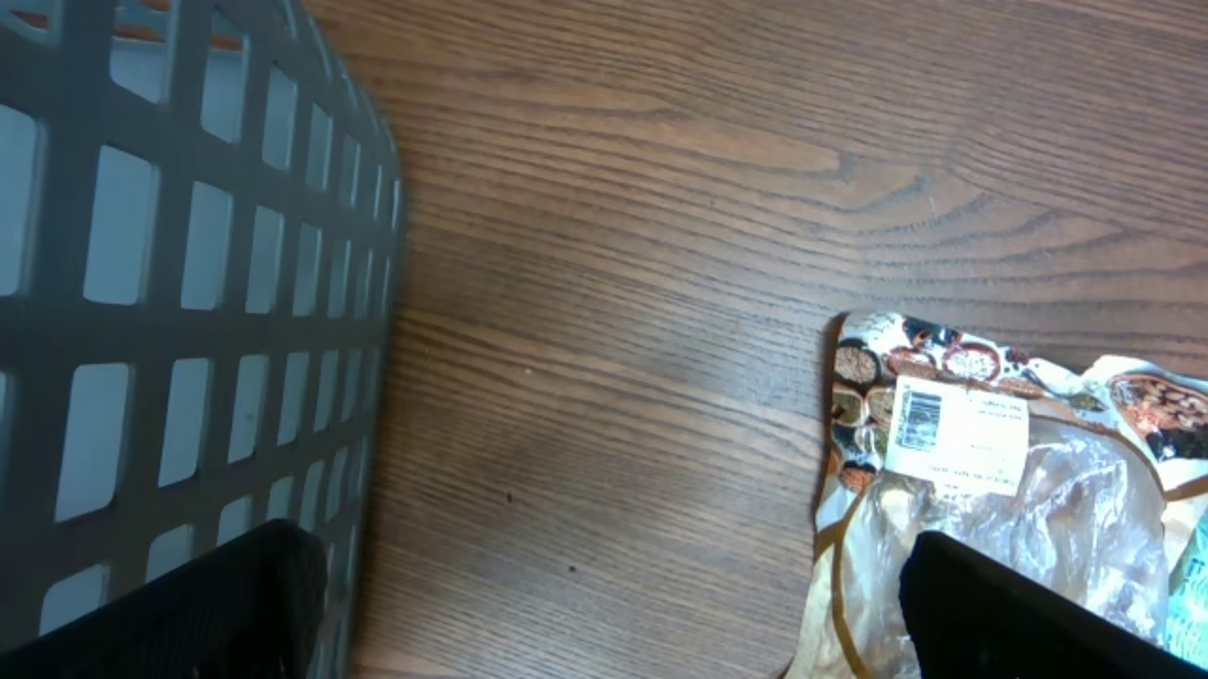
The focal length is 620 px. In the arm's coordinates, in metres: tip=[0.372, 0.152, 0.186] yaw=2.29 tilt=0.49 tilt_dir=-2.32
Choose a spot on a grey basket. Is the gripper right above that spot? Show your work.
Grey basket: at (202, 198)
Where the gripper would land: (625, 425)
Error right in the image ≈ -0.092 m
Error up in the image ≈ 0.066 m
Image right, in the arm's axes = (cos(yaw), sin(yaw)) = (cos(2.29), sin(2.29)) = (-0.659, 0.752)
Image up, in the arm's axes = (-sin(yaw), cos(yaw)) = (-0.752, -0.659)
Move = error right · image right + error up · image up = -0.092 · (-0.659, 0.752) + 0.066 · (-0.752, -0.659) = (0.011, -0.113) m
Goal = tip + move = (0.372, 0.152) + (0.011, -0.113) = (0.383, 0.039) m
Length of the move = √(0.011² + (-0.113)²) = 0.114 m
Lined up (within 0.02 m)? 0.114 ≥ 0.02, so no
